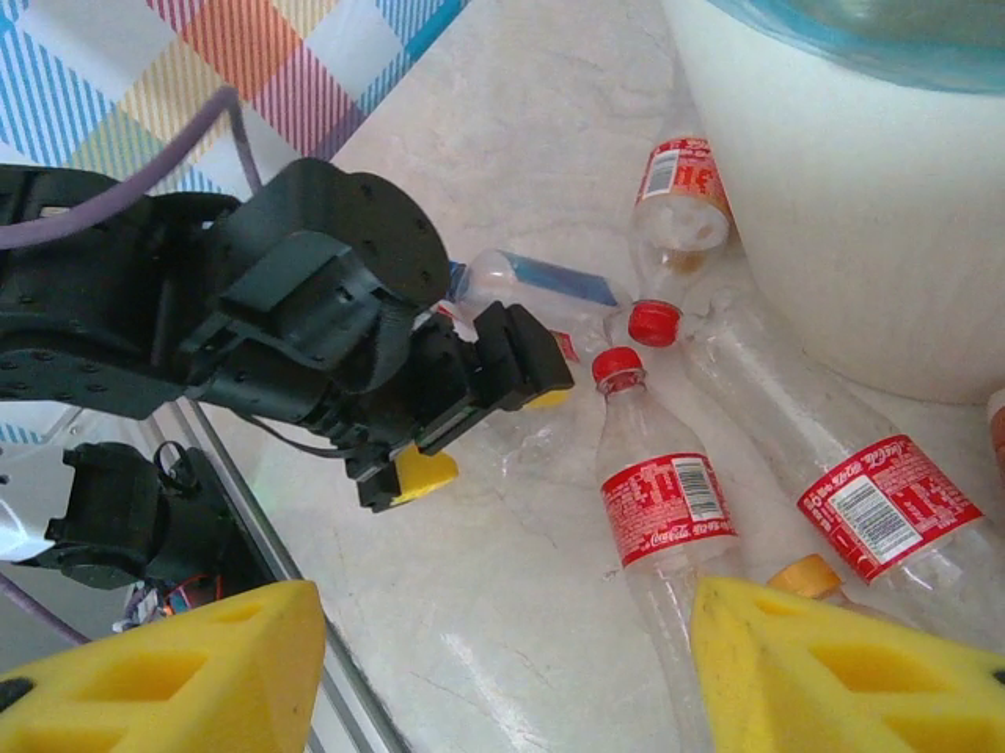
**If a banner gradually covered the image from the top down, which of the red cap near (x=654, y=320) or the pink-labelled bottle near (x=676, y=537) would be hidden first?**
The red cap.

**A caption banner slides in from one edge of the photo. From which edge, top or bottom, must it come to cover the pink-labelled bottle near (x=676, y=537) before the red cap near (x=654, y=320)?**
Bottom.

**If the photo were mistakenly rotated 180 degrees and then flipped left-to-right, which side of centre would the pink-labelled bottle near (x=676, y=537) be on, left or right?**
Right.

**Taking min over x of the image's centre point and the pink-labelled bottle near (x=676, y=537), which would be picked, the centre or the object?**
The centre.

